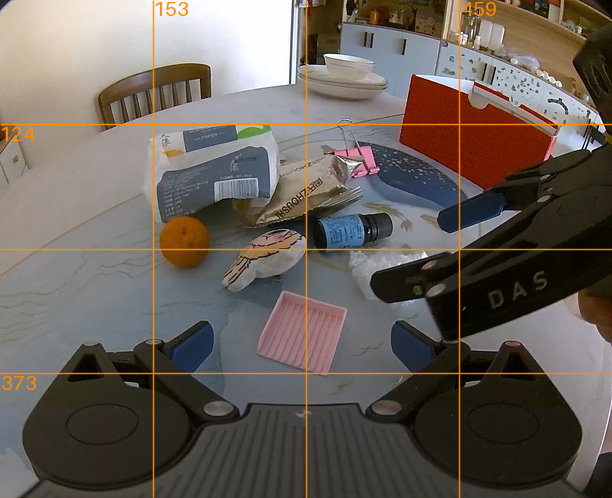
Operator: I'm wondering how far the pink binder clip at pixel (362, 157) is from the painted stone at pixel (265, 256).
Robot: 152 millimetres
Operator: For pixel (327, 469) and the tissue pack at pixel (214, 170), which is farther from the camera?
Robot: the tissue pack at pixel (214, 170)
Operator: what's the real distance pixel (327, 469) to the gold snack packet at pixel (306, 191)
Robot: 190 millimetres
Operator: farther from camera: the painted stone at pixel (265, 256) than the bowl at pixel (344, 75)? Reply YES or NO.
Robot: NO
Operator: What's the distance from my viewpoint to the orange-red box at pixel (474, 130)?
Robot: 284 millimetres
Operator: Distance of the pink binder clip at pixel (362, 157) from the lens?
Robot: 256 millimetres
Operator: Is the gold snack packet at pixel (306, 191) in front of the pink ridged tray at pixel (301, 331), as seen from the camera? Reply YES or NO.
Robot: NO
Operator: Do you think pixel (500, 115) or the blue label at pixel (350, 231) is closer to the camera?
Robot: the blue label at pixel (350, 231)
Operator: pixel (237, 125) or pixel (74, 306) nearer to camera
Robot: pixel (74, 306)
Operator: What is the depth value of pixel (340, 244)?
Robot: 202 millimetres
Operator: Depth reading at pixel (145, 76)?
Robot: 774 millimetres
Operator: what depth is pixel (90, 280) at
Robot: 178 millimetres
